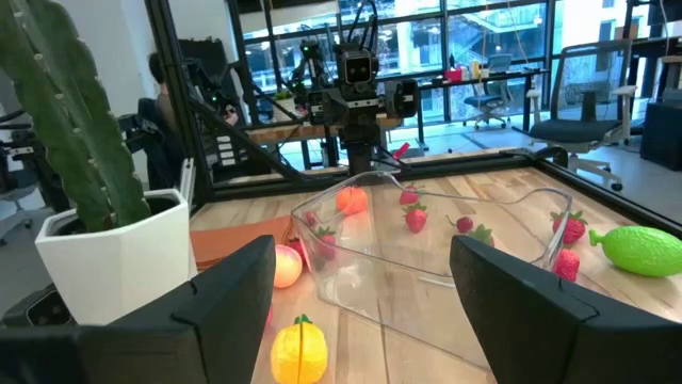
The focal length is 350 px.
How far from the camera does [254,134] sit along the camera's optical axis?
1.659m

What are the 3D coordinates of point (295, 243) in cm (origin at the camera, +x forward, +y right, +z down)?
(49.6, -6.3, 7.4)

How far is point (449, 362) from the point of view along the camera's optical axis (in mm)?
296

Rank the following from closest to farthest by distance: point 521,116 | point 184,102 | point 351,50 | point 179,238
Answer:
point 179,238 → point 351,50 → point 184,102 → point 521,116

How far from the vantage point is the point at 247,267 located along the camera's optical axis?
8.1 cm

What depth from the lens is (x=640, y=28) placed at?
9.792ft

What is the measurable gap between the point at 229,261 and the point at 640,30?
13.678ft

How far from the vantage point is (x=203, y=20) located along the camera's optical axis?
3469mm

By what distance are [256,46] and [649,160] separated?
3.834m

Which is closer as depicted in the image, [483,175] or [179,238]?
[179,238]

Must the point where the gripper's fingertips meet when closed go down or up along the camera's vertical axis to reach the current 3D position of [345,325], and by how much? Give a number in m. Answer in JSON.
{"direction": "down", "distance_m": 0.118}

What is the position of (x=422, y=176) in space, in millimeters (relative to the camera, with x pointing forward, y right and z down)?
(762, 181, -34)

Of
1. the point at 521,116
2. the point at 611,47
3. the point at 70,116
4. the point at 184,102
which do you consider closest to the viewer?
the point at 70,116

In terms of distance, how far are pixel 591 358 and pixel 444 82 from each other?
364.6 centimetres

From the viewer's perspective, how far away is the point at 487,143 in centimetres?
320.3

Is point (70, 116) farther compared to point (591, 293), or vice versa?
point (70, 116)

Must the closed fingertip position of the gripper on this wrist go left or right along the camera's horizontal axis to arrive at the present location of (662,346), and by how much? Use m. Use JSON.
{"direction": "right", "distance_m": 0.033}

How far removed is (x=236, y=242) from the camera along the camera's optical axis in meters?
0.555

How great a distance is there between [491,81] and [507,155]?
312.6cm

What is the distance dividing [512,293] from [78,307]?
391 millimetres

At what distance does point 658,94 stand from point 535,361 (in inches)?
164.58

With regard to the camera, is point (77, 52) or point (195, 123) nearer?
point (77, 52)

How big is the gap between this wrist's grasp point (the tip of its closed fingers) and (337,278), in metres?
0.259

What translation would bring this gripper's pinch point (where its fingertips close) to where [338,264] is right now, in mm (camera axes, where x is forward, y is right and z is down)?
(230, -12, 52)

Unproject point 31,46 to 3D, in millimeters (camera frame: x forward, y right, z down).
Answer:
(278, -249, -117)

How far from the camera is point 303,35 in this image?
387.7 cm

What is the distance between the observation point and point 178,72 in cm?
70.4
